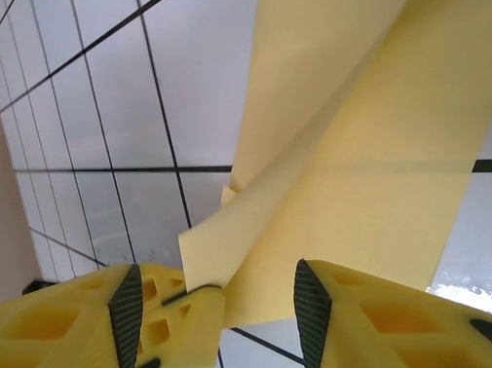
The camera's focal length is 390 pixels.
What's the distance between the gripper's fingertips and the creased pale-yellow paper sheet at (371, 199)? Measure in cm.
Roughly 8 centimetres.
